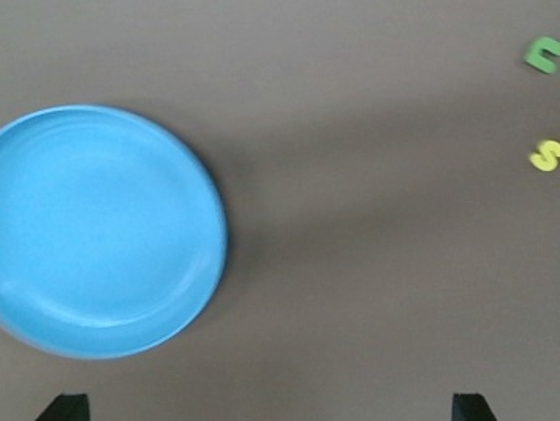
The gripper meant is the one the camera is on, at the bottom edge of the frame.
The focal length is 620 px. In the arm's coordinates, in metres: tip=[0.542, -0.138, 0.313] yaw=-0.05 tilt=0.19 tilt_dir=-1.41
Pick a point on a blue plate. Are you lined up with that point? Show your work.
Blue plate: pixel (87, 219)
Where the gripper would land: (280, 144)
Offset right in the picture ≈ -0.150 m
Offset up in the picture ≈ -0.052 m
Picture right, in the arm's axes = (cos(yaw), sin(yaw)) = (cos(-0.05), sin(-0.05)) = (0.999, -0.050)
Picture up, in the arm's axes = (-sin(yaw), cos(yaw)) = (0.050, 0.999)
Move = offset right * picture right + offset up * picture up = -0.150 * (0.999, -0.050) + (-0.052) * (0.050, 0.999) = (-0.152, -0.044) m
Goal = tip + move = (0.542, -0.138) + (-0.152, -0.044) = (0.390, -0.182) m
Length of the move = sqrt((-0.152)^2 + (-0.044)^2) = 0.158 m
Lined up (within 0.02 m)? 0.158 >= 0.02, so no
